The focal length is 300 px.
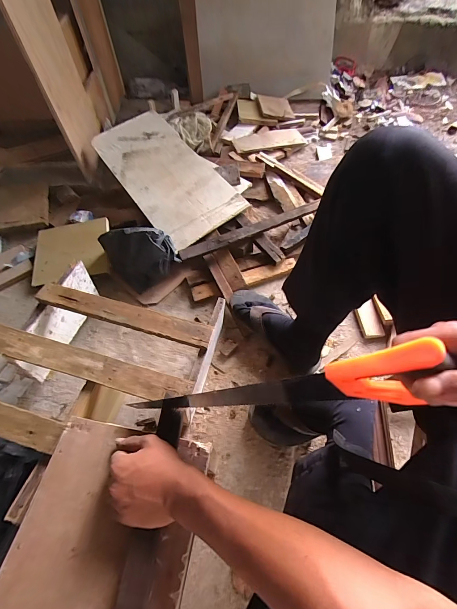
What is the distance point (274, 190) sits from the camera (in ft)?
3.29

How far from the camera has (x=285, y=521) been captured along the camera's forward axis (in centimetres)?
27.4

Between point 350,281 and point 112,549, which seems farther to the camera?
point 350,281

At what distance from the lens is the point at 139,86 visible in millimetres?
1416

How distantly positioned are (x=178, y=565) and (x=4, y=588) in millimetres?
208

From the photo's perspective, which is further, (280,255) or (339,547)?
(280,255)

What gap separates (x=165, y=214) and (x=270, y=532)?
31.81 inches

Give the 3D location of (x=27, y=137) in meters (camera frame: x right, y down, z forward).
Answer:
(-0.818, -0.680, 1.204)

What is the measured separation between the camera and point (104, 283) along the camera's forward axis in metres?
0.84

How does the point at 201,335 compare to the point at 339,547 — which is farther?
the point at 201,335

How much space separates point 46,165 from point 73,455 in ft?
3.44

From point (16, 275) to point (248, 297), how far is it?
2.276ft

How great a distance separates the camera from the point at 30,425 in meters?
0.47

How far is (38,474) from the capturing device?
449mm

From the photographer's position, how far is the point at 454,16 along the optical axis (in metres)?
1.45

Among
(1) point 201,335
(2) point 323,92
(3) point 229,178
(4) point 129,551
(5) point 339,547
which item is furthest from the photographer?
(2) point 323,92

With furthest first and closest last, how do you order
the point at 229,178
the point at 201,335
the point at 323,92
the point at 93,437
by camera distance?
the point at 323,92, the point at 229,178, the point at 201,335, the point at 93,437

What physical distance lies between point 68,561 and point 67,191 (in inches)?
41.05

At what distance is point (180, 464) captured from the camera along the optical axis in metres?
0.36

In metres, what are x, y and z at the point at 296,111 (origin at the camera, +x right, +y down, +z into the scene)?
(0.306, -0.874, 1.339)

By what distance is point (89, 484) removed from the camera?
0.41 m

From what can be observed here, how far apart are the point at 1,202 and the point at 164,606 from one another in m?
1.18

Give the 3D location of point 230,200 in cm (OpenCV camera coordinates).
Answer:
(0.6, -31.6, 89.6)
